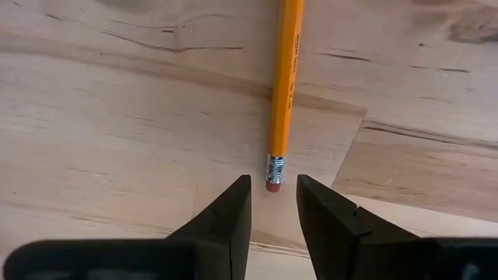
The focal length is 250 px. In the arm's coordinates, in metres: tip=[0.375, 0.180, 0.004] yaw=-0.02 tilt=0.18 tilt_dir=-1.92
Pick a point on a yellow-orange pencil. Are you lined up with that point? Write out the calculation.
Yellow-orange pencil: pixel (274, 173)
Going straight down, the gripper lands at: (278, 178)
Error right in the picture ≈ -0.001 m
Error up in the picture ≈ 0.002 m
Picture right, in the arm's axes = (cos(yaw), sin(yaw)) = (cos(-0.02), sin(-0.02)) = (1.000, -0.020)
Picture up, in the arm's axes = (-sin(yaw), cos(yaw)) = (0.020, 1.000)
Move = error right × picture right + error up × picture up = -0.001 × (1.000, -0.020) + 0.002 × (0.020, 1.000) = (-0.001, 0.002) m
Target = tip + move = (0.375, 0.180) + (-0.001, 0.002) = (0.374, 0.182) m
Distance to move = √((-0.001)² + 0.002²) = 0.002 m
Lined up (within 0.02 m)? 0.002 < 0.02, so yes
